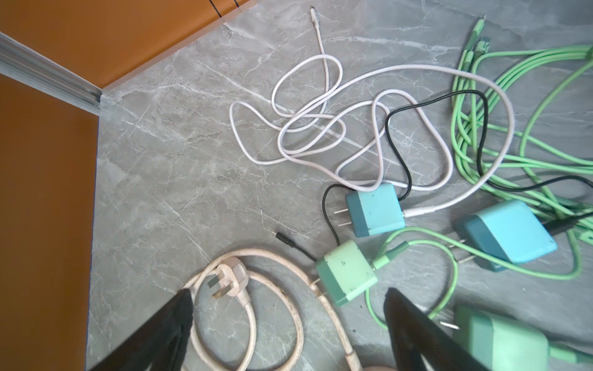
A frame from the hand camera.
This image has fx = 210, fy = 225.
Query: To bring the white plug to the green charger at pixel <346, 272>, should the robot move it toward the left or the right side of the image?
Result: right
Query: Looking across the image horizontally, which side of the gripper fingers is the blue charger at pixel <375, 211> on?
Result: right
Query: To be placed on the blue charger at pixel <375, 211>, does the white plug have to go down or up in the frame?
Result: up
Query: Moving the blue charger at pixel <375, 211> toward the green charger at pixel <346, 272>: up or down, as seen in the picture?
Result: down
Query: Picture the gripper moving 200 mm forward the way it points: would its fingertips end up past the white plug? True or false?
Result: true
